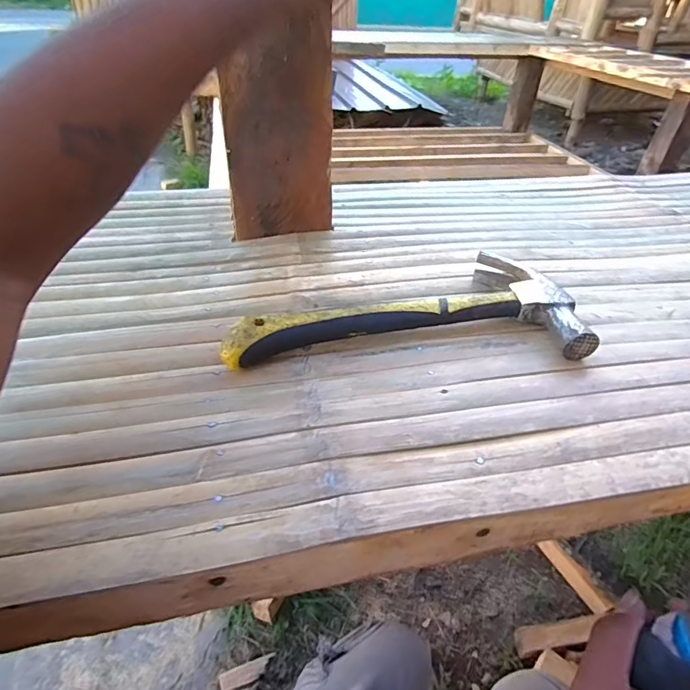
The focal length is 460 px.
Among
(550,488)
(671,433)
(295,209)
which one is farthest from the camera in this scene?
(295,209)

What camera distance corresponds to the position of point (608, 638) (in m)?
0.251

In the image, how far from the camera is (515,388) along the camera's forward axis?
292 mm

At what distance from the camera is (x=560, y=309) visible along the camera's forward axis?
1.070 feet

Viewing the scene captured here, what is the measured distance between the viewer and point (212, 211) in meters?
0.523

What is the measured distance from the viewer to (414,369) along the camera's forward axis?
0.307 meters

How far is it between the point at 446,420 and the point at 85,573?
193 mm

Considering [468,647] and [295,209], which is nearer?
[295,209]

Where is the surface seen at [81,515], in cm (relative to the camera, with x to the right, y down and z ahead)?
(-12.7, 8.2, 21.9)

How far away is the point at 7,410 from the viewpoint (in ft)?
0.887

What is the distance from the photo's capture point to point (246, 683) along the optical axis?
0.851m

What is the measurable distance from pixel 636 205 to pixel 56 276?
658 mm

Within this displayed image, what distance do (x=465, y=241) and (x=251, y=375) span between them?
279mm

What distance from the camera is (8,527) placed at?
0.696 feet

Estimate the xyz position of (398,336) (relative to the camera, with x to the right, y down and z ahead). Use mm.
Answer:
(40, -7, 336)

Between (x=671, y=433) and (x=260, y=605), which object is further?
(x=260, y=605)

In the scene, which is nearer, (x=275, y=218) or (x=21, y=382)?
(x=21, y=382)

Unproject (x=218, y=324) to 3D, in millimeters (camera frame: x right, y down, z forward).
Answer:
(-95, -15, 345)

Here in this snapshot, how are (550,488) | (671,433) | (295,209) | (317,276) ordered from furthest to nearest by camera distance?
(295,209) → (317,276) → (671,433) → (550,488)

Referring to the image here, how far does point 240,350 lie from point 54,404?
115 millimetres

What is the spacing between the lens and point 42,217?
0.225 metres

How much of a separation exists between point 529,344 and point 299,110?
27.7 cm
